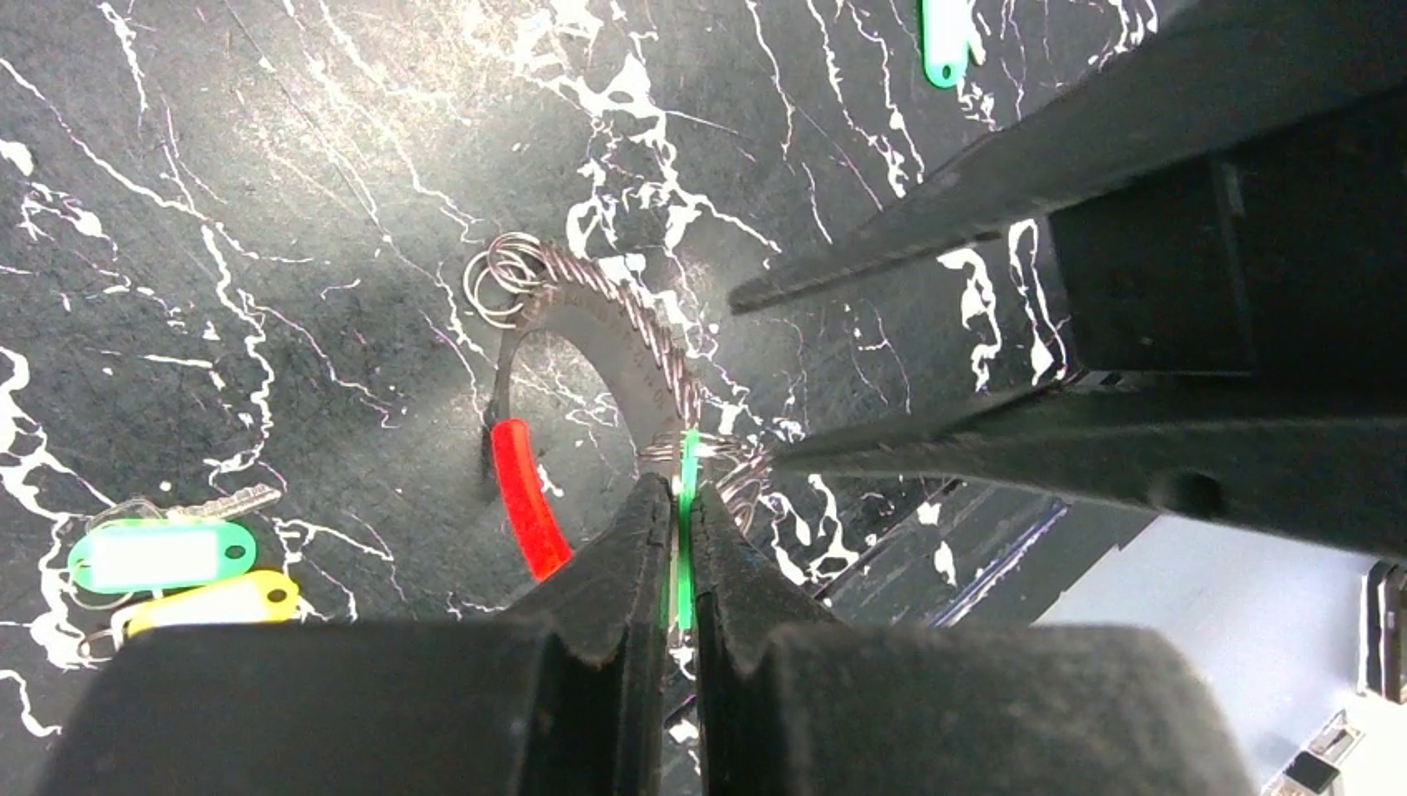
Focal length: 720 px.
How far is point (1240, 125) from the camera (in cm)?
9.3
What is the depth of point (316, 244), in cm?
22.9
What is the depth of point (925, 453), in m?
0.14
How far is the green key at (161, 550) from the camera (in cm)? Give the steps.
Actual span ≈ 2.3 cm
Opposite edges: (161, 519), (161, 589)
Apparent span = 589 - 519 = 70 px
Depth = focal length · actual span / apparent span = 720 · 2.3 / 70 = 23.7 cm
